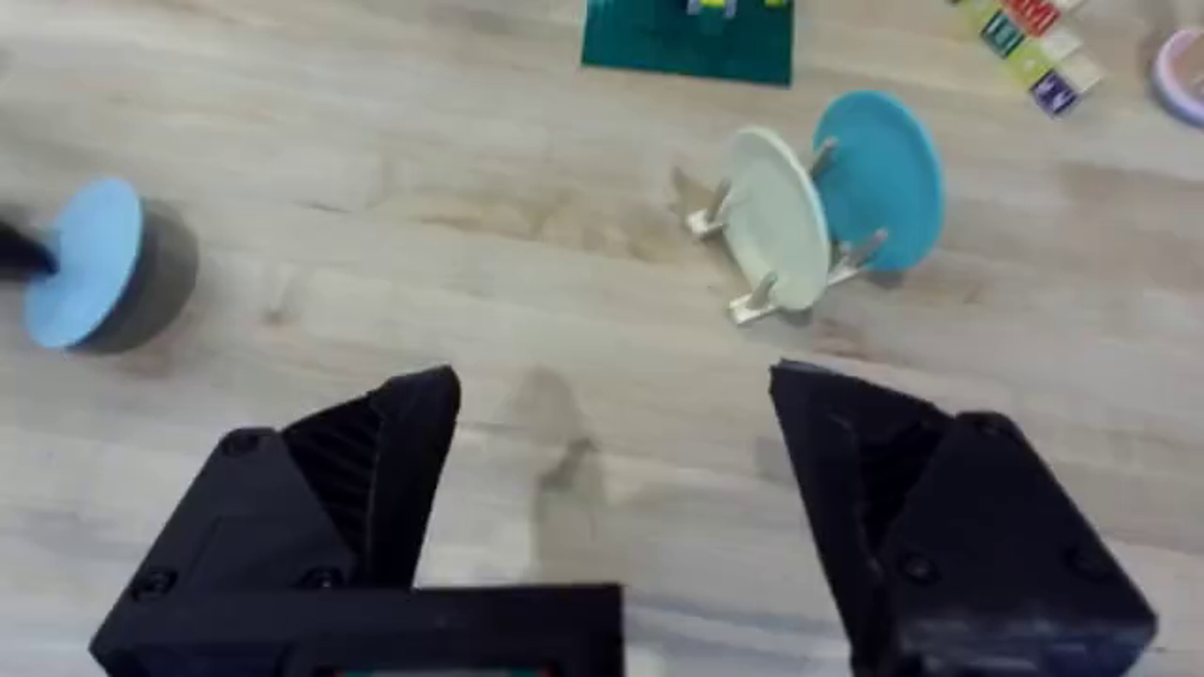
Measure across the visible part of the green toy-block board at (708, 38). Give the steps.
Real size ≈ 15.7 cm
Edge pixels: (585, 29), (790, 44)
Size in the image = √((790 - 585)² + (44 - 29)²) = 206 px
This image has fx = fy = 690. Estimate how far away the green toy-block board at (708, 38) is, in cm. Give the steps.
Depth = focal length × real size / size in the image = 690 × 15.7 / 206 = 52.6 cm
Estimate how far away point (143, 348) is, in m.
0.451
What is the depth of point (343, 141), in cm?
49.6
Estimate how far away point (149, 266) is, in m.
0.466
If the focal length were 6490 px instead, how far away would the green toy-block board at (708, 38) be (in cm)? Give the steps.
Depth = focal length × real size / size in the image = 6490 × 15.7 / 206 = 494.6 cm
